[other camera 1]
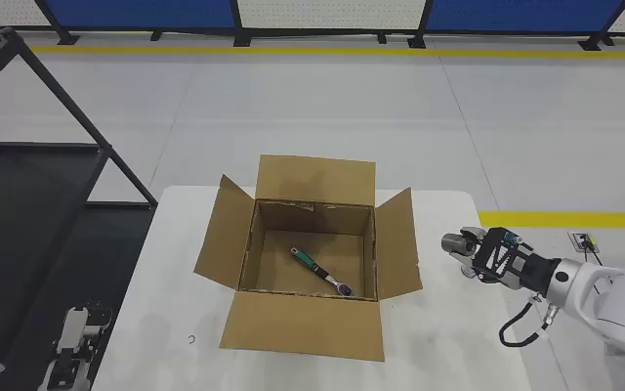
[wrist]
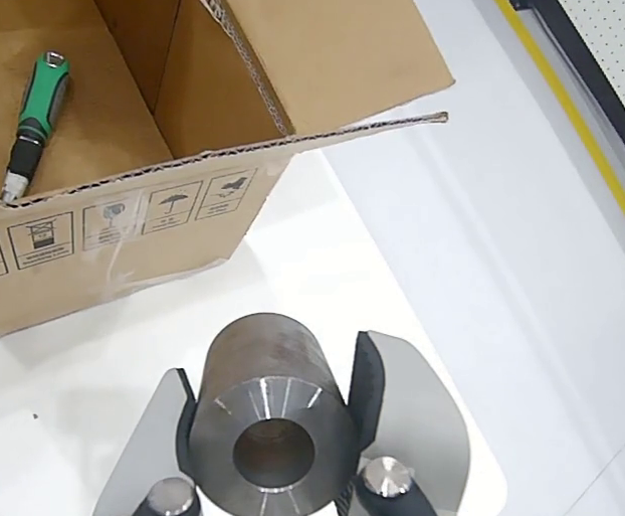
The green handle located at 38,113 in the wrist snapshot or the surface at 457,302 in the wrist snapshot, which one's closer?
the green handle located at 38,113 in the wrist snapshot

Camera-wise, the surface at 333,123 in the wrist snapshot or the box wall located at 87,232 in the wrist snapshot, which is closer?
the box wall located at 87,232 in the wrist snapshot

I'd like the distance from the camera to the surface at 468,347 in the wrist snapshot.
139.8 centimeters

